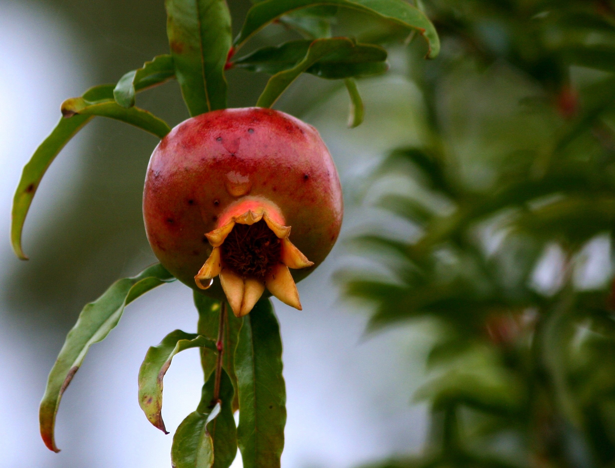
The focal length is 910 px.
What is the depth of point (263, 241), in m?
0.308
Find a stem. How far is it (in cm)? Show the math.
Position in the image: (219, 352)
Endpoints: (216, 400), (224, 300)
Span in pixels = √((224 - 216)² + (400 - 300)²) = 100 px
Real span ≈ 3.5 cm
Distance = focal length × real span / span in pixels = 910 × 3.5 / 100 = 31.9 cm
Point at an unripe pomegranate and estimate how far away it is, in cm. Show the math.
Position in the image: (243, 204)
Endpoints: (150, 161), (331, 246)
Span in pixels = √((331 - 150)² + (246 - 161)²) = 200 px
Real span ≈ 6.6 cm
Distance = focal length × real span / span in pixels = 910 × 6.6 / 200 = 30.0 cm
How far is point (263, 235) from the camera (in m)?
0.308
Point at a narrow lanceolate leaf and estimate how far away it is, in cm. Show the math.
Position in the image: (90, 335)
Endpoints: (40, 433), (157, 263)
Span in pixels = √((157 - 40)² + (433 - 263)²) = 206 px
Real span ≈ 7.2 cm
Distance = focal length × real span / span in pixels = 910 × 7.2 / 206 = 31.8 cm
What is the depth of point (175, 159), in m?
0.300
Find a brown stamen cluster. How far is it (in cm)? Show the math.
Position in the image: (251, 250)
Endpoints: (221, 250), (281, 250)
Span in pixels = 281 - 221 = 60 px
Real span ≈ 2.0 cm
Distance = focal length × real span / span in pixels = 910 × 2.0 / 60 = 30.3 cm
